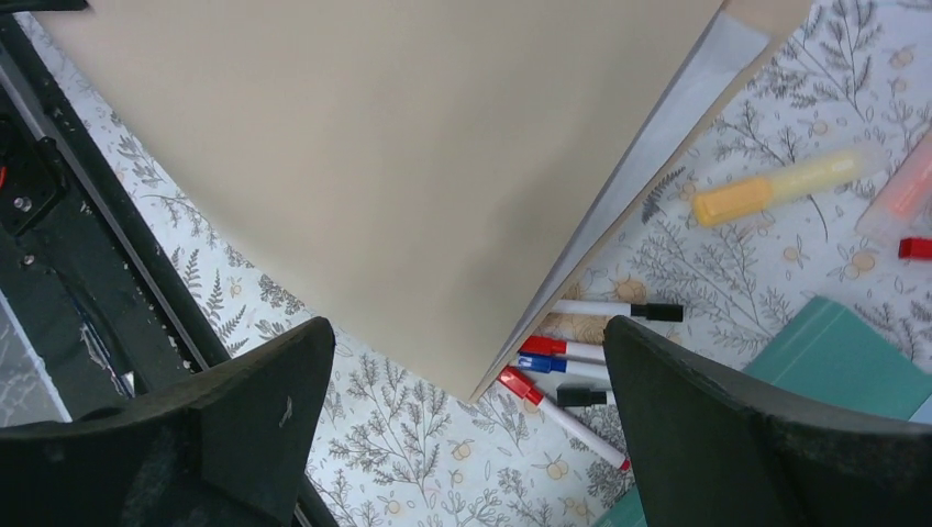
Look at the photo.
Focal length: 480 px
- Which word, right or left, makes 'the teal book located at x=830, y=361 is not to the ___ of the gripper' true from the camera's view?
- Left
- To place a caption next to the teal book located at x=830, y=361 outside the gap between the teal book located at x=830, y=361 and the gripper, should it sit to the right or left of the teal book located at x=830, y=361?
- Right
